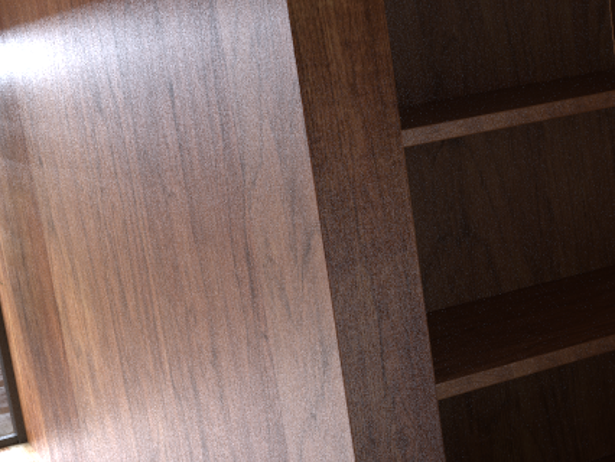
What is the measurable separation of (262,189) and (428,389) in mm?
396

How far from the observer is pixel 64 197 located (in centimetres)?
326

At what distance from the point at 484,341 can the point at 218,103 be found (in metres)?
0.58

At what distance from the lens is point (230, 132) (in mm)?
2043

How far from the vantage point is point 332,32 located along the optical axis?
177 cm

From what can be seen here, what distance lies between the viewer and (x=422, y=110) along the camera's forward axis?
2.13m

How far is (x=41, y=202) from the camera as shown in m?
3.54

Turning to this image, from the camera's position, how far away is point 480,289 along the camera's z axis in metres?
2.39

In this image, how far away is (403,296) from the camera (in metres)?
1.85

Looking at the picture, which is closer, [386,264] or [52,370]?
[386,264]

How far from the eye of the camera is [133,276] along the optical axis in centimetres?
278

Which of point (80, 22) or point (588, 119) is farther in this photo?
point (80, 22)

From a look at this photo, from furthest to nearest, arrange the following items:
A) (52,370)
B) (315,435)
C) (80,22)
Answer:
(52,370), (80,22), (315,435)

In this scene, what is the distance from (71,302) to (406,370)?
1767 millimetres

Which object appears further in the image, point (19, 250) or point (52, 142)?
point (19, 250)

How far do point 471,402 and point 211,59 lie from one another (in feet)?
2.72

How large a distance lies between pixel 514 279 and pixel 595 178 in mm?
259

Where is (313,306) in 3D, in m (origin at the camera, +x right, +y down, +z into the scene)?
(0.01, 0.11, 1.87)

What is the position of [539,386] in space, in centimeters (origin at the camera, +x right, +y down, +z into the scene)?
(45, 30, 246)

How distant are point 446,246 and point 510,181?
7.0 inches

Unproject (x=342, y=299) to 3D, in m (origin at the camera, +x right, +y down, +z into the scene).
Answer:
(0.05, 0.10, 1.81)

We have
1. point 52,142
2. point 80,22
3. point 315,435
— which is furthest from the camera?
point 52,142

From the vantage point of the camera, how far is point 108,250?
2942mm
